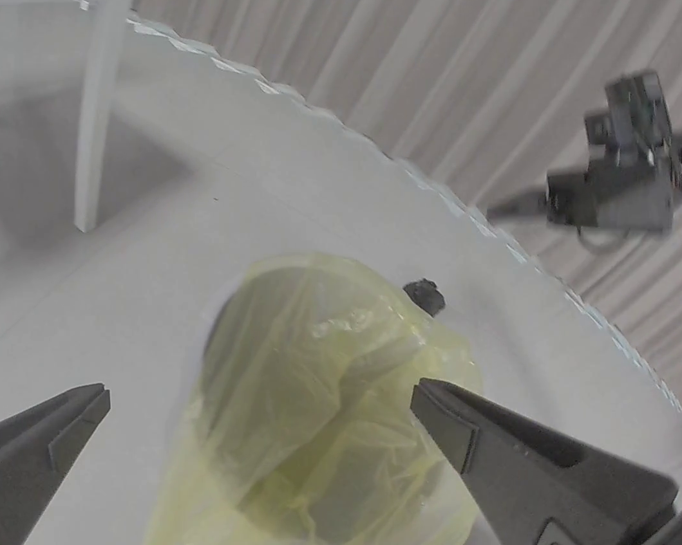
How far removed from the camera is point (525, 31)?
98.7 cm

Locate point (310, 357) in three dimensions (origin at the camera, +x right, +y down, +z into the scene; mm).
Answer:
(-22, 66, 260)

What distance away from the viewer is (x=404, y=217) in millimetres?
1068

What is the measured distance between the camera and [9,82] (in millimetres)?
459

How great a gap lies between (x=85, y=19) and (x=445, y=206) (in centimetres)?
171.9

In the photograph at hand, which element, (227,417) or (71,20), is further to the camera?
(71,20)

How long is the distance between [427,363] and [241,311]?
182 mm

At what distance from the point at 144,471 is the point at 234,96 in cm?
110.4

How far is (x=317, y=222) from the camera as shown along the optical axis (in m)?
0.783

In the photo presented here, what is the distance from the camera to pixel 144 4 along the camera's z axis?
995 millimetres

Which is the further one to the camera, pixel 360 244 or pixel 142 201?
pixel 360 244

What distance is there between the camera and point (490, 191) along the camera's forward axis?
4.510 ft

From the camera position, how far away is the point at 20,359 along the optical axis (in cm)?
27.5

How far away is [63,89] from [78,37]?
1.523ft

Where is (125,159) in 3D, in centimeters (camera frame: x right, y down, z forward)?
(-43.2, -22.7, 55.6)

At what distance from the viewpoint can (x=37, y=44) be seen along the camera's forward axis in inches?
23.55

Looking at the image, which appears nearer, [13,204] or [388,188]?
[13,204]

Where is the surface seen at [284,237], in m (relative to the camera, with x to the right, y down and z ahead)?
(-0.116, -0.072, 0.688)

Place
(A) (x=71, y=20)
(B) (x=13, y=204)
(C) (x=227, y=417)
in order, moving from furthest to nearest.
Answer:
(A) (x=71, y=20) → (B) (x=13, y=204) → (C) (x=227, y=417)

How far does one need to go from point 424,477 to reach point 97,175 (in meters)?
0.501

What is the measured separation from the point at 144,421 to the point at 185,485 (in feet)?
0.837

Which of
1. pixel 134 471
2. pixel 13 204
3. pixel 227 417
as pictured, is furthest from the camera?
pixel 13 204

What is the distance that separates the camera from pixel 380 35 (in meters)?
1.079
